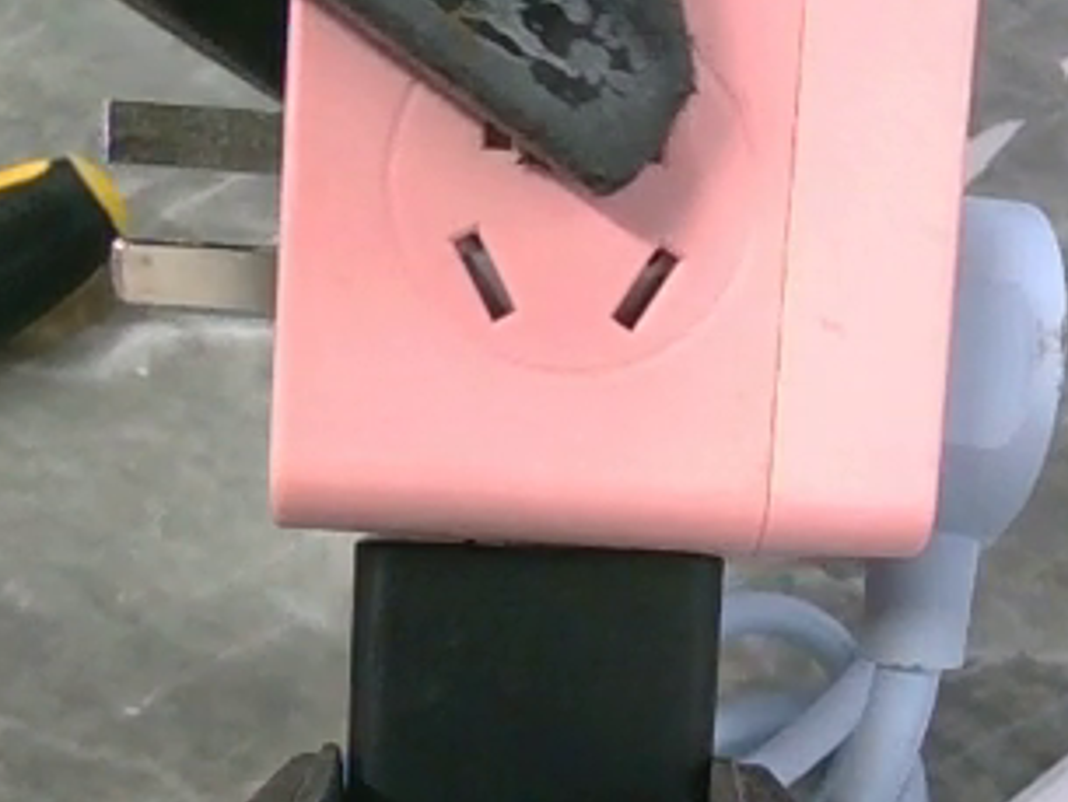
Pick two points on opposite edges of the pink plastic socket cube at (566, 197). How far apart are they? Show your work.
Actual size ≈ 5.7 cm
Opposite edges: (284, 182), (959, 220)
Apparent size = √((959 - 284)² + (220 - 182)²) = 676 px
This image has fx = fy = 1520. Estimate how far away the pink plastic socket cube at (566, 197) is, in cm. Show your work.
Depth = focal length × actual size / apparent size = 1520 × 5.7 / 676 = 12.8 cm
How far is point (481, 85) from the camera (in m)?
0.116
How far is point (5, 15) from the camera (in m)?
0.368
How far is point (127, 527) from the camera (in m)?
0.301
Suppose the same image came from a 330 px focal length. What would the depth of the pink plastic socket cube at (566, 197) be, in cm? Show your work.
Depth = focal length × actual size / apparent size = 330 × 5.7 / 676 = 2.8 cm
